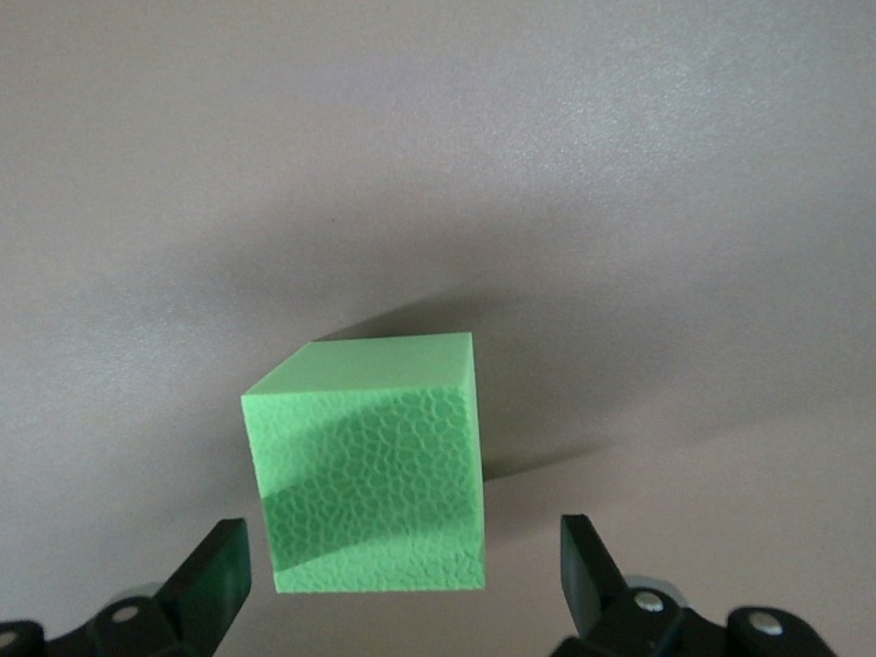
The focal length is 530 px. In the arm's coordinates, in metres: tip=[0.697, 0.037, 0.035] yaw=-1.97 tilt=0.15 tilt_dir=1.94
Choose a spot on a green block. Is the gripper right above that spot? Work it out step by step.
Green block: at (363, 424)
Spot straight below the gripper: (406, 523)
Offset right in the picture ~ -0.007 m
Offset up in the picture ~ 0.040 m
Picture right, in the arm's axes = (cos(yaw), sin(yaw)) = (cos(-1.97), sin(-1.97)) = (-0.389, -0.921)
Picture up, in the arm's axes = (-sin(yaw), cos(yaw)) = (0.921, -0.389)
Move = offset right * picture right + offset up * picture up = -0.007 * (-0.389, -0.921) + 0.040 * (0.921, -0.389) = (0.040, -0.009) m
New position = tip + move = (0.697, 0.037) + (0.040, -0.009) = (0.737, 0.028) m
Length of the move = sqrt(0.040**2 + (-0.009)**2) = 0.041 m
Lined up (within 0.02 m)? 0.041 >= 0.02, so no
